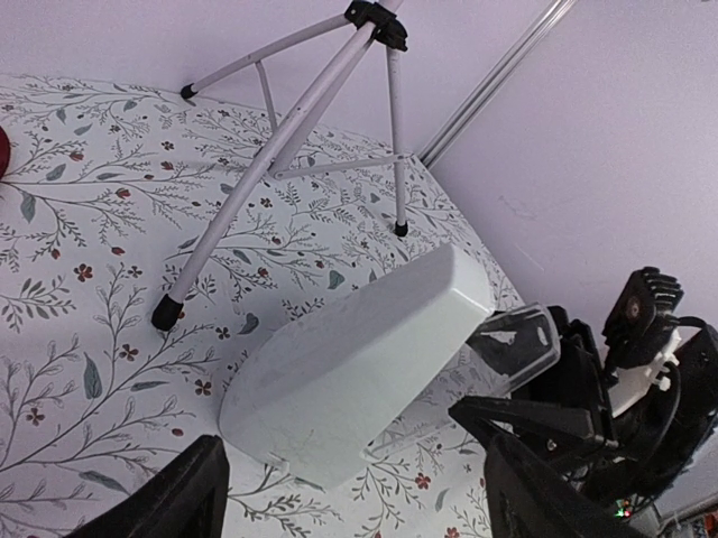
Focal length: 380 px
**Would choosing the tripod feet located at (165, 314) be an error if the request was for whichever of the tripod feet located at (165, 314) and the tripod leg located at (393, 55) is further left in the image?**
no

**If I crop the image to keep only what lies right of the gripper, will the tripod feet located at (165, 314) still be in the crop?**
no

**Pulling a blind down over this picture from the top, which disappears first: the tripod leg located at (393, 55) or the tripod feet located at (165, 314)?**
the tripod leg

